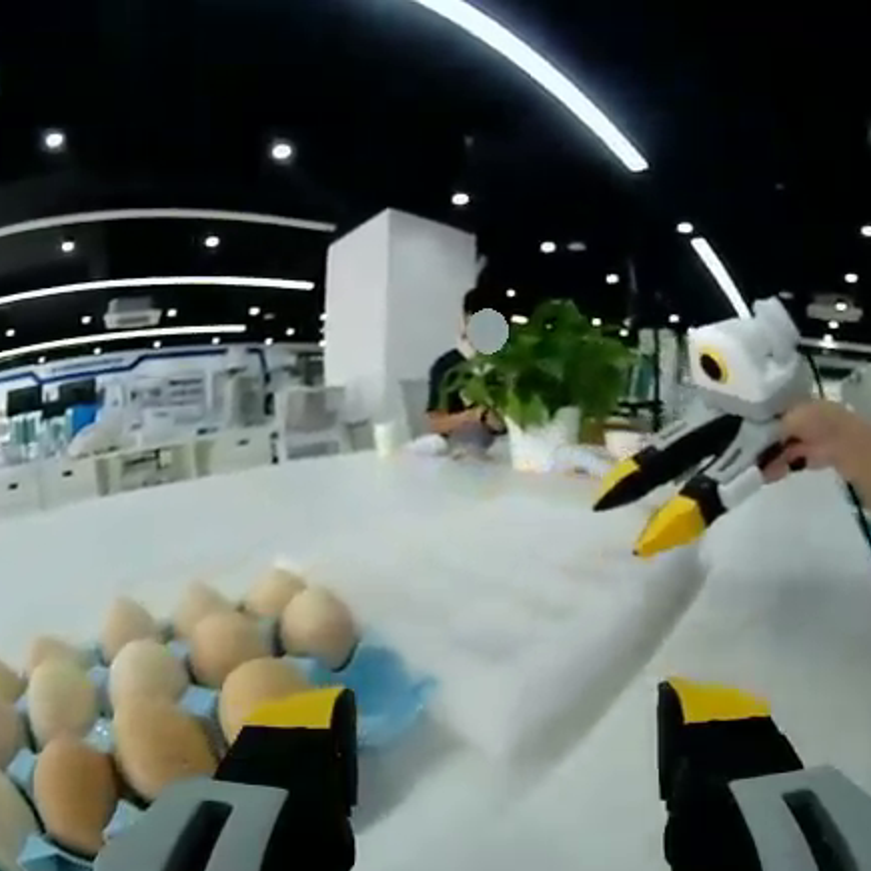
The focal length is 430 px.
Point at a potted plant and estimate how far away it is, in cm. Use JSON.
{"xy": [555, 379], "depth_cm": 71.9}
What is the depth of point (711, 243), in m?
3.596
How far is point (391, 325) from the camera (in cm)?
322.1
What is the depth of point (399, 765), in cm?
15.2
